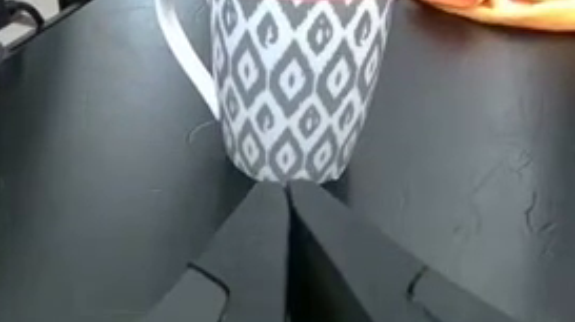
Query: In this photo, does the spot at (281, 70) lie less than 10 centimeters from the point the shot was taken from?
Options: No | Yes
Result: No
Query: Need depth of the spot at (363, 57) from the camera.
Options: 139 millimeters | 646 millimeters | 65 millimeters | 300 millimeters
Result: 300 millimeters
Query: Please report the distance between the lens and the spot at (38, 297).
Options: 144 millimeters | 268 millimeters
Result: 268 millimeters
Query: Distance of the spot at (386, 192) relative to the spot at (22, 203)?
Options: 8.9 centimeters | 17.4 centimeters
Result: 17.4 centimeters
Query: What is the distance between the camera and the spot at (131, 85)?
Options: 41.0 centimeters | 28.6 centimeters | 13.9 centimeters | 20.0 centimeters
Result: 41.0 centimeters
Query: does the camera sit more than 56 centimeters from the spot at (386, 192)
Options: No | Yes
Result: No
